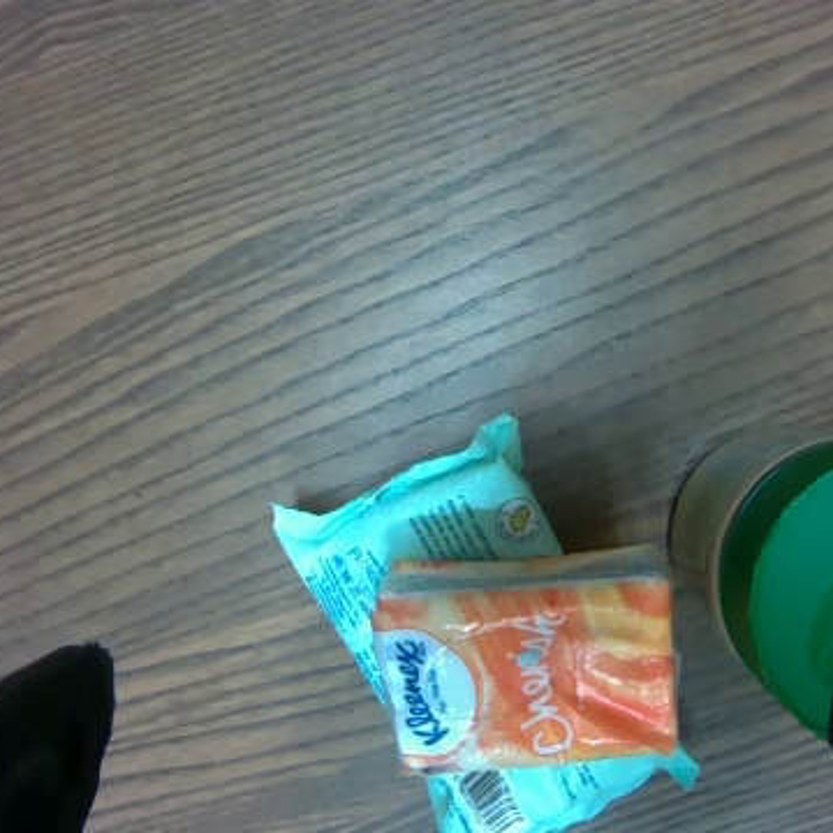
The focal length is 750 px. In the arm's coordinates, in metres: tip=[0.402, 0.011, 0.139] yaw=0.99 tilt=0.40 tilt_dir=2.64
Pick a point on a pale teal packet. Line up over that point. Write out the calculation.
Pale teal packet: pixel (454, 510)
Going straight down, the gripper lands at: (493, 530)
Error right in the image: about -0.011 m
Error up in the image: about 0.006 m
Image right, in the arm's axes = (cos(yaw), sin(yaw)) = (cos(0.99), sin(0.99)) = (0.549, 0.836)
Image up, in the arm's axes = (-sin(yaw), cos(yaw)) = (-0.836, 0.549)
Move = error right * image right + error up * image up = -0.011 * (0.549, 0.836) + 0.006 * (-0.836, 0.549) = (-0.011, -0.006) m
New position = tip + move = (0.402, 0.011) + (-0.011, -0.006) = (0.391, 0.005) m
Length of the move = sqrt((-0.011)^2 + (-0.006)^2) = 0.013 m
Lined up before the move (within 0.02 m)? 0.013 < 0.02, so yes
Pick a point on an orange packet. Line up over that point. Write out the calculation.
Orange packet: pixel (521, 644)
Going straight down, the gripper lands at: (493, 530)
Error right in the image: about 0.007 m
Error up in the image: about -0.020 m
Image right, in the arm's axes = (cos(yaw), sin(yaw)) = (cos(0.99), sin(0.99)) = (0.549, 0.836)
Image up, in the arm's axes = (-sin(yaw), cos(yaw)) = (-0.836, 0.549)
Move = error right * image right + error up * image up = 0.007 * (0.549, 0.836) + (-0.020) * (-0.836, 0.549) = (0.021, -0.005) m
New position = tip + move = (0.402, 0.011) + (0.021, -0.005) = (0.423, 0.006) m
Length of the move = sqrt(0.021^2 + (-0.005)^2) = 0.022 m
Lined up before the move (within 0.02 m)? 0.022 >= 0.02, so no
